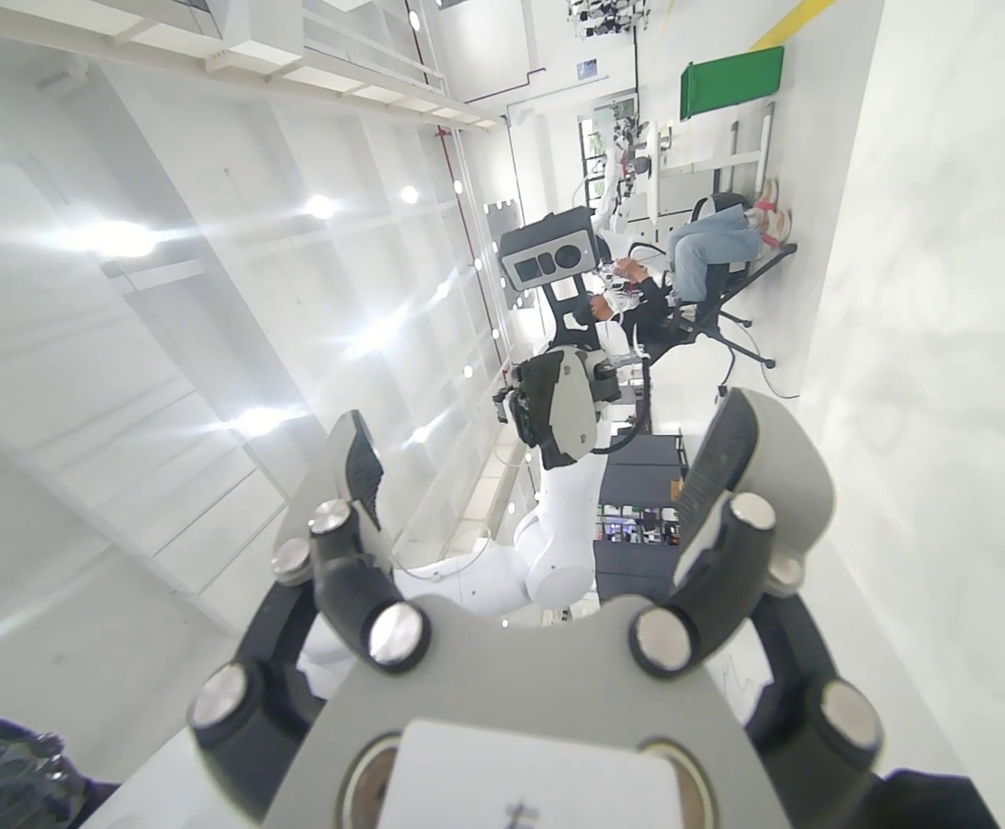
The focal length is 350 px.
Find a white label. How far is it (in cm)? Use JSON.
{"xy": [455, 776], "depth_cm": 4.5}
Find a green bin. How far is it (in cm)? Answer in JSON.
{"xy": [748, 76], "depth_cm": 179.7}
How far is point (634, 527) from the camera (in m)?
4.328
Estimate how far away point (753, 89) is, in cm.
182.6
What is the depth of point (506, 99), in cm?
516.7
